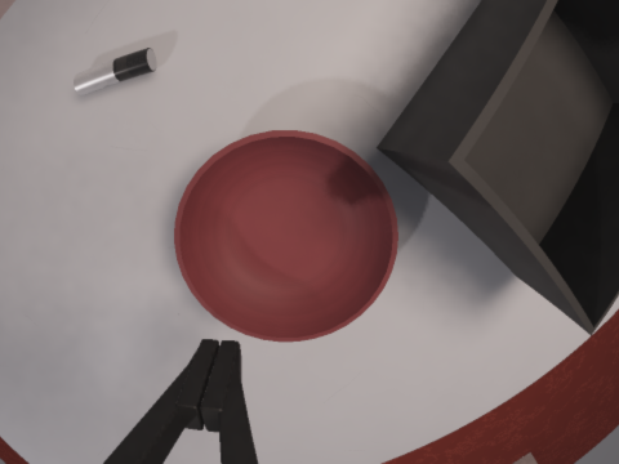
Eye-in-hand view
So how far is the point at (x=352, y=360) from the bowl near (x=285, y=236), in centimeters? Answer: My estimate is 10.5 cm.
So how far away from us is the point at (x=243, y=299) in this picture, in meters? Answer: Roughly 0.171 m.
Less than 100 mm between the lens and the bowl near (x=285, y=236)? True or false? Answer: false
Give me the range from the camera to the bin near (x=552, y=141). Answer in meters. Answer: 0.163 m.
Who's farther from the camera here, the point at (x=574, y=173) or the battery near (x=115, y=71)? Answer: The more distant is the point at (x=574, y=173).
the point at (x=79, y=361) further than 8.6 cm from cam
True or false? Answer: true
